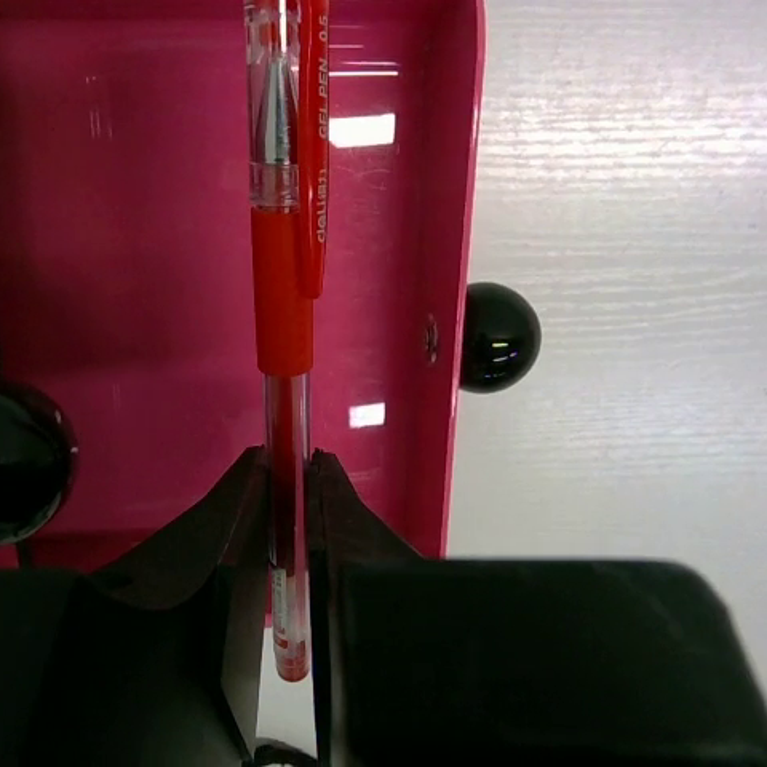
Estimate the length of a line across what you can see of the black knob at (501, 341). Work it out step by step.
Actual span ≈ 2.8 cm
Opposite edges: (498, 390), (505, 288)
Apparent span = √((505 - 498)² + (390 - 288)²) = 102 px
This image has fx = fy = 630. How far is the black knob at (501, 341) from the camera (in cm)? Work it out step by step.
Distance = focal length · actual span / apparent span = 630 · 2.8 / 102 = 17.3 cm
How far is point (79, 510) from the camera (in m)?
0.201
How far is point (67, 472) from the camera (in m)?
0.118
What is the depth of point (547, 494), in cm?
27.6
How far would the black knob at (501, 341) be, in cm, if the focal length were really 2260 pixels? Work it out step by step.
Distance = focal length · actual span / apparent span = 2260 · 2.8 / 102 = 62.0 cm
